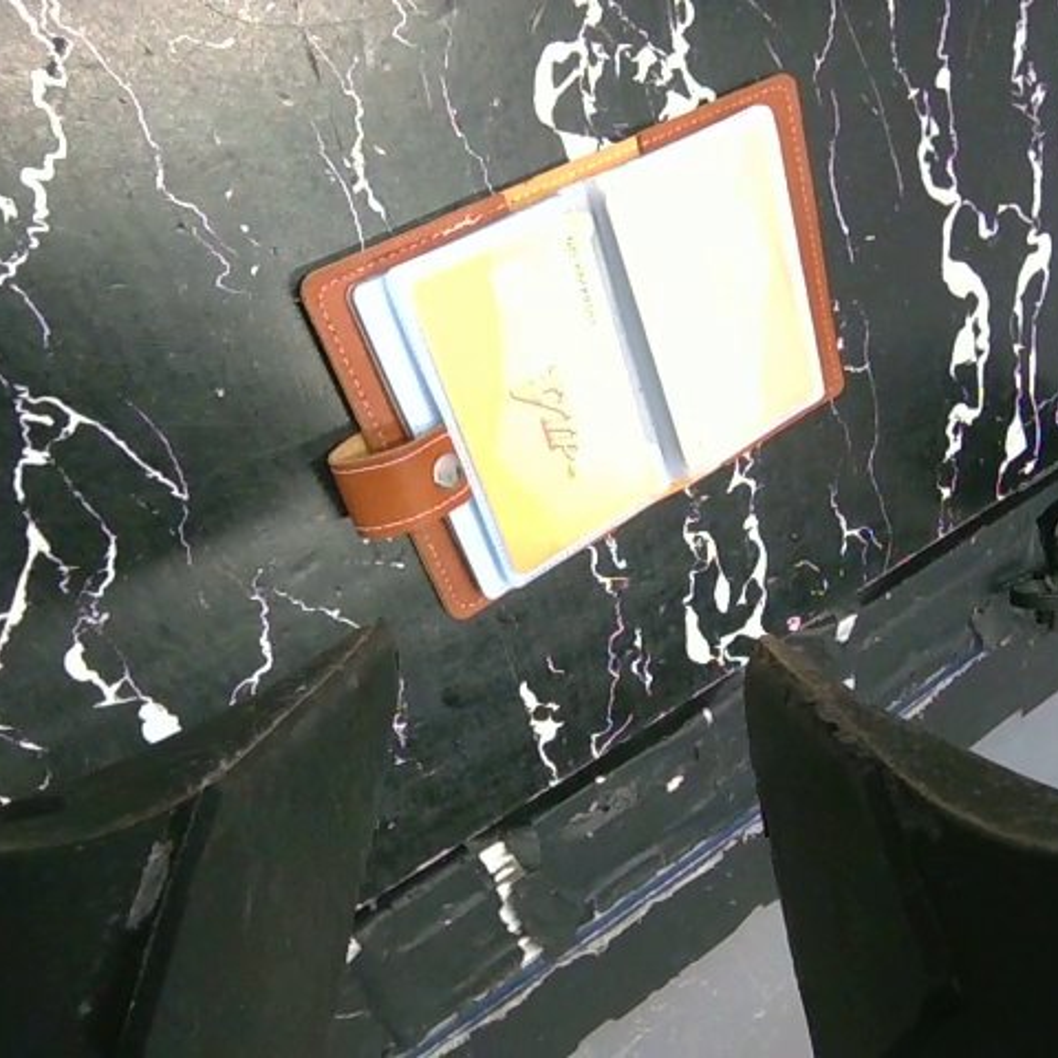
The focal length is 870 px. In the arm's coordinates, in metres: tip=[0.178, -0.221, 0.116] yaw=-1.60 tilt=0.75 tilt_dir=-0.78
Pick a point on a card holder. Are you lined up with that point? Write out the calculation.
Card holder: pixel (408, 474)
Spot straight below the gripper: (396, 515)
Offset right in the picture ≈ 0.004 m
Offset up in the picture ≈ 0.010 m
Picture right, in the arm's axes = (cos(yaw), sin(yaw)) = (cos(-1.60), sin(-1.60)) = (-0.029, -1.000)
Picture up, in the arm's axes = (-sin(yaw), cos(yaw)) = (1.000, -0.029)
Move = offset right × picture right + offset up × picture up = 0.004 × (-0.029, -1.000) + 0.010 × (1.000, -0.029) = (0.010, -0.004) m
New position = tip + move = (0.178, -0.221) + (0.010, -0.004) = (0.188, -0.225) m
Distance to move = √(0.010² + (-0.004)²) = 0.011 m
Lined up (within 0.02 m)? 0.011 < 0.02, so yes
